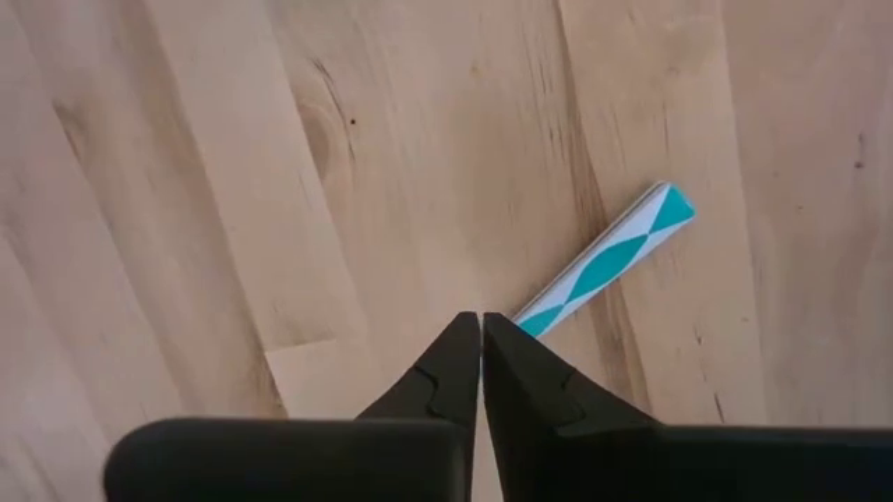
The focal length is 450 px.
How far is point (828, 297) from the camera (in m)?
0.15
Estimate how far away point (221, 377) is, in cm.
19.0
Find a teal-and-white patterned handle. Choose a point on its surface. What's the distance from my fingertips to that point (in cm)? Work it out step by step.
Where the fingertips would meet: at (486, 331), depth ≈ 10.9 cm
Teal-and-white patterned handle: at (602, 268), depth ≈ 15.0 cm
Ahead = object depth − fingertip depth = 15.0 − 10.9 = 4.1 cm
Right of the fingertips ≈ 4.2 cm
Down from the fingertips ≈ -1.4 cm
Distance = √(ahead² + right² + down²) = √(4.1² + 4.2² + (-1.4)²) = 6.0 cm
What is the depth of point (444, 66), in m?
0.15
